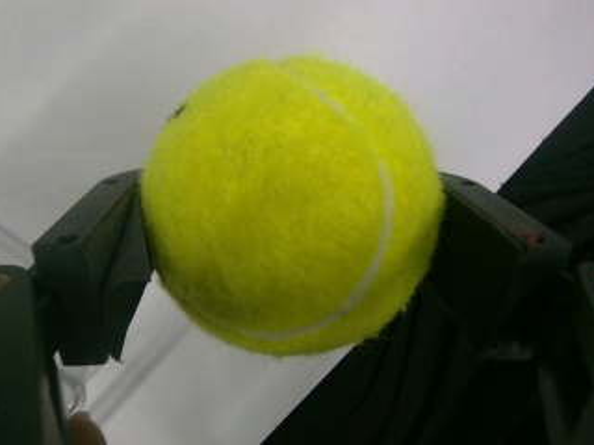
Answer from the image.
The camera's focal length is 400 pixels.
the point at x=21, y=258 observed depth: 17.9 centimeters
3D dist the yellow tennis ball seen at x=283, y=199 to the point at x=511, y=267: 4.4 centimeters
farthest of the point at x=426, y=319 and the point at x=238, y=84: The point at x=426, y=319
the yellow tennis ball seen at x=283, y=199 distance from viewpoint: 6.1 centimeters
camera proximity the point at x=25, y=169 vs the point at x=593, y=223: The point at x=25, y=169
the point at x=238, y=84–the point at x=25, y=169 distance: 15.2 centimeters
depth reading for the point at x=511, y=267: 7.5 centimeters
